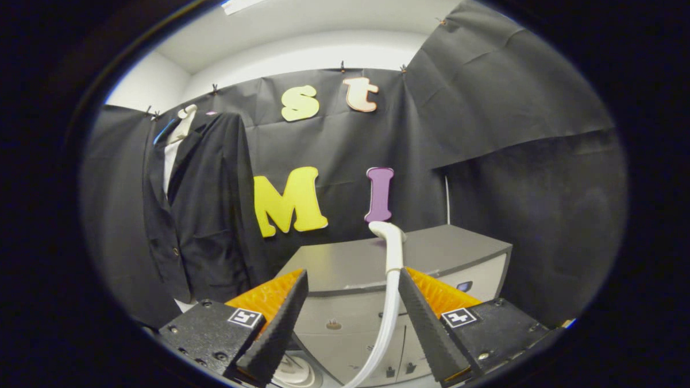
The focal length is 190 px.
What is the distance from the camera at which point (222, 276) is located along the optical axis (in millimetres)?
312

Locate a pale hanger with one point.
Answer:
(182, 124)

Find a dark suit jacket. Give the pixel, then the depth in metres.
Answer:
(204, 213), 0.341 metres

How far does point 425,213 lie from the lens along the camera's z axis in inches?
33.79

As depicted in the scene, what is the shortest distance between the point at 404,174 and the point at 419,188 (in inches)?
4.25

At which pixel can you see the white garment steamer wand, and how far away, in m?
[390,248], 0.360 m

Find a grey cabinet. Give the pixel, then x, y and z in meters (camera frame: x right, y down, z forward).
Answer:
[444,254], at (0.220, 0.155, 0.349)

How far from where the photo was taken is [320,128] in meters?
0.842

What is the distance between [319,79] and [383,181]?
29.82 inches

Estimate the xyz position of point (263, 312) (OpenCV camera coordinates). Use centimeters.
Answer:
(-4.7, 7.4, 7.4)

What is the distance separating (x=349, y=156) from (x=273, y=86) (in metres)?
0.677

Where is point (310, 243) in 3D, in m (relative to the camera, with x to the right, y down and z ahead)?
(-0.161, 0.258, 0.818)

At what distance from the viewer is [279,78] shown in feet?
2.742

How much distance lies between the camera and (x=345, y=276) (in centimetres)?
33.5

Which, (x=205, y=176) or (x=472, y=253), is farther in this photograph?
(x=205, y=176)

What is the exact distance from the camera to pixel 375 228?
506 mm

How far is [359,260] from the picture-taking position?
412 mm

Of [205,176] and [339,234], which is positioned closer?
[205,176]

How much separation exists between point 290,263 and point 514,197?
724 mm

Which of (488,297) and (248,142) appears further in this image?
(248,142)

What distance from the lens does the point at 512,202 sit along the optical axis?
41.7 centimetres
